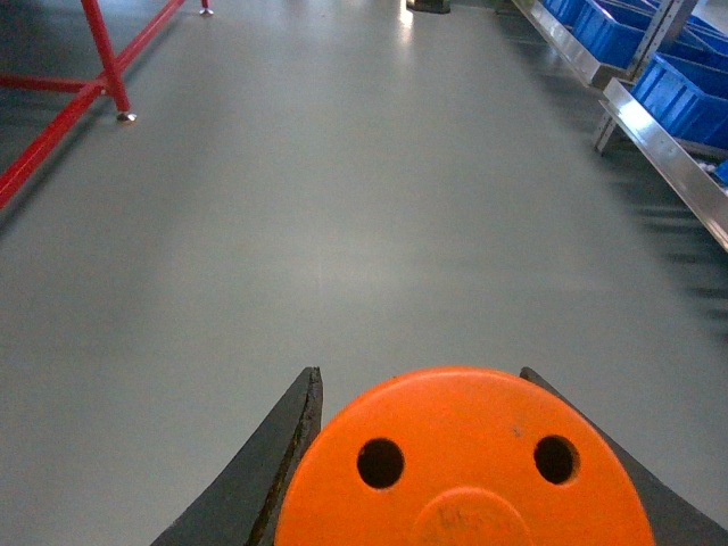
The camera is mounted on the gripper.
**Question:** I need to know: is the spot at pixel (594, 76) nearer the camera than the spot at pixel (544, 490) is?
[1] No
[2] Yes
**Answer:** [1]

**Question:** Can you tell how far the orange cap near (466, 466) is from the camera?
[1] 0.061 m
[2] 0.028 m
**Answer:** [1]

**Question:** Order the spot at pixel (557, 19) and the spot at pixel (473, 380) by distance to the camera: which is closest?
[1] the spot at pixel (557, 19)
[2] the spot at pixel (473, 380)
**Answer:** [2]

